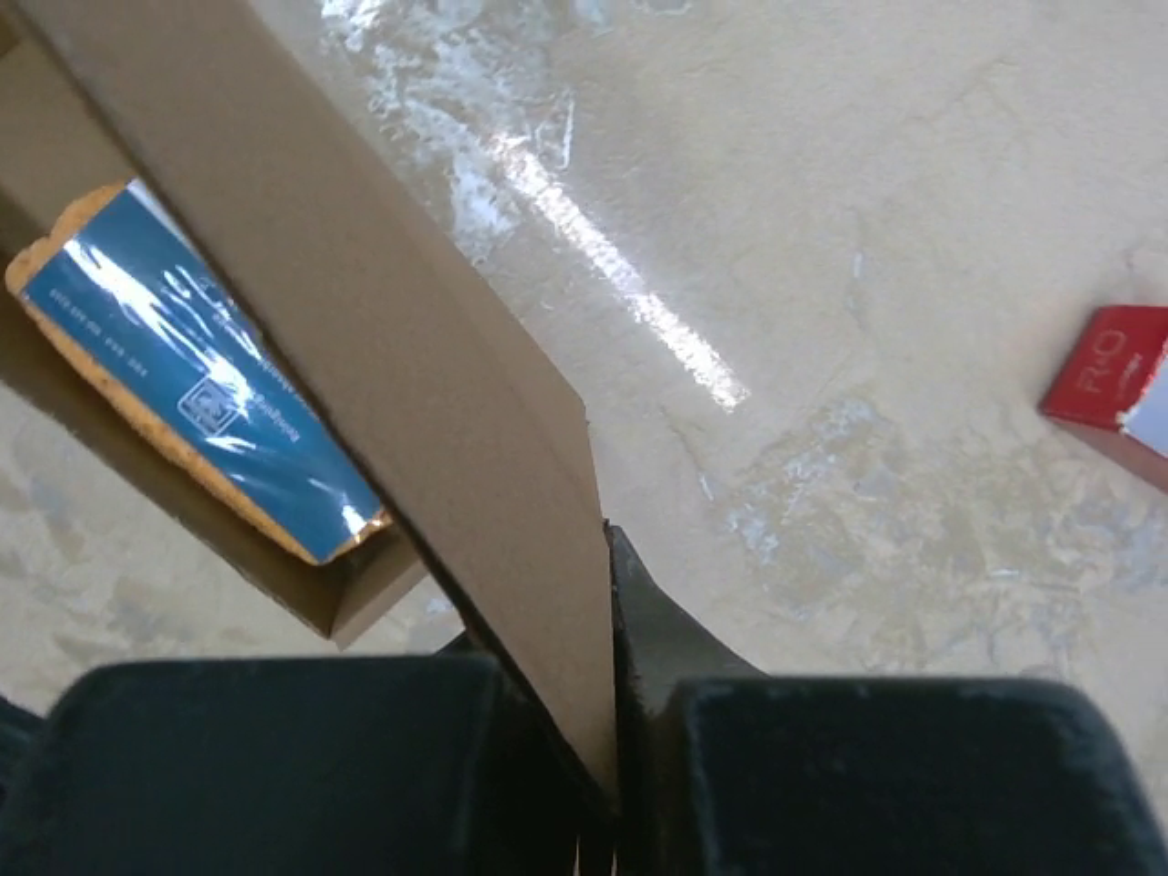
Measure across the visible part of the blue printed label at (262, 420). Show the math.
Physical size ~ 9.9 cm
Edge pixels: (77, 235), (366, 524)
Size in pixels = sqrt((366 - 77)**2 + (524 - 235)**2) = 409 px
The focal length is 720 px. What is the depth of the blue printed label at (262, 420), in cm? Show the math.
Depth = focal length * physical size / size in pixels = 720 * 9.9 / 409 = 17.4 cm
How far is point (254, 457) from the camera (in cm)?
19.1
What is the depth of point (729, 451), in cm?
27.6
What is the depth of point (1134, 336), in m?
0.26
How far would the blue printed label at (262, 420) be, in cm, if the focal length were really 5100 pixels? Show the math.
Depth = focal length * physical size / size in pixels = 5100 * 9.9 / 409 = 123.4 cm
